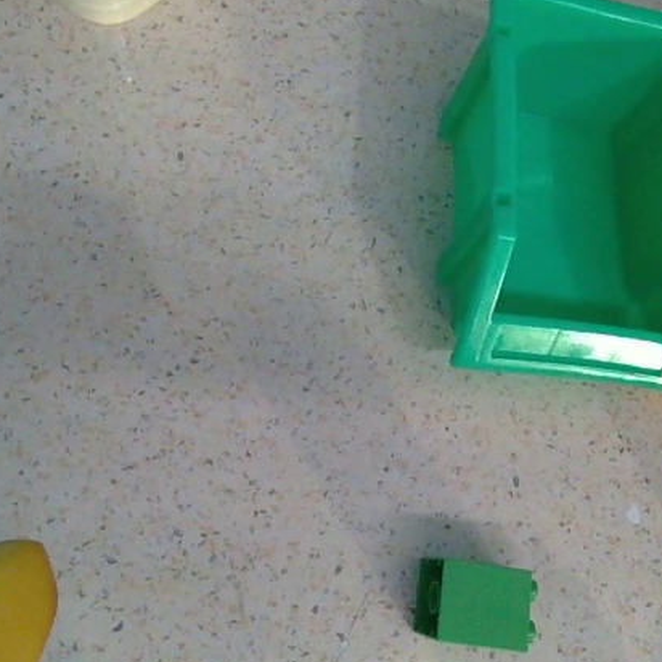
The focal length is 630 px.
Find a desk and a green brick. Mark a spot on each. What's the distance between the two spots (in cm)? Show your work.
Desk: at (159, 367), depth ≈ 28.5 cm
Green brick: at (476, 604), depth ≈ 24.8 cm
Difference in the image plane ≈ 16.6 cm
Depth difference = 28.5 − 24.8 = 3.7 cm
Distance = √(difference in the image plane² + depth difference²) = √(16.6² + 3.7²) = 17.0 cm
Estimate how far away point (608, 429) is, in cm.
32.0
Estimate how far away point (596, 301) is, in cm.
33.9
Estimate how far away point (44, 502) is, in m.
0.258
